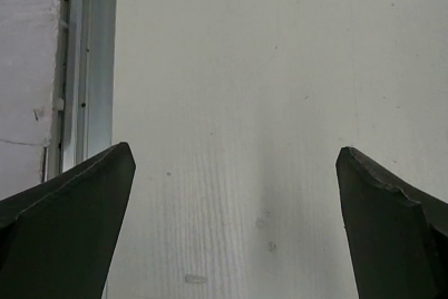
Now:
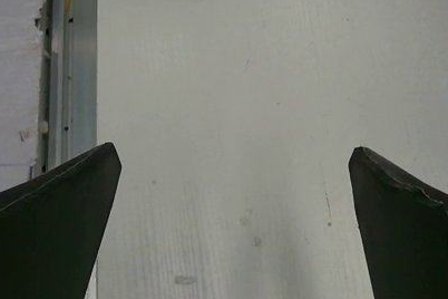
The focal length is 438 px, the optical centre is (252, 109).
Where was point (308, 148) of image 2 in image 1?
[334, 151]
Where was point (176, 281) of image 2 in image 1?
[186, 280]
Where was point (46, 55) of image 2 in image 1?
[63, 25]
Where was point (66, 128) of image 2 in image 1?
[83, 105]
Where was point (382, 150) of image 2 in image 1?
[418, 159]
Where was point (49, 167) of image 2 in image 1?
[64, 148]
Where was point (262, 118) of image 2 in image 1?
[287, 113]
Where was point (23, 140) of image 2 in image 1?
[38, 118]
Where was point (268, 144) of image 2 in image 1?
[291, 142]
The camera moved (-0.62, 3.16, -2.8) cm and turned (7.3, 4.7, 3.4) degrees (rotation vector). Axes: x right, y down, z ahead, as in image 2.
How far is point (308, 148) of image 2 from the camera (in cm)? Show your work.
Same point in image 1: (334, 151)
Lens distortion: small
Without the rotation = (334, 151) rotated by (-7.3, -4.7, -3.4) degrees = (303, 203)
Disparity in y = 203 - 148 = 55 px
Pixels from centre = 203 - 109 = 94 px
Depth = (focal length · move down - pixels from centre · move ahead) / disparity = (438 · 3.16 - 94 · (-2.8)) / 55 = (1384.08 - (-263.2)) / 55 = 1647.28 / 55 = 30.0 cm
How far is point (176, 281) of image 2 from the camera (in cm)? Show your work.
Same point in image 1: (186, 280)
Lens distortion: small
Without the rotation = (186, 280) rotated by (-7.3, -4.7, -3.4) degrees = (156, 357)
Disparity in y = 357 - 281 = 76 px
Pixels from centre = 357 - 109 = 248 px
Depth = (focal length · move down - pixels from centre · move ahead) / disparity = (438 · 3.16 - 248 · (-2.8)) / 76 = (1384.08 - (-694.4)) / 76 = 2078.48 / 76 = 27.3 cm
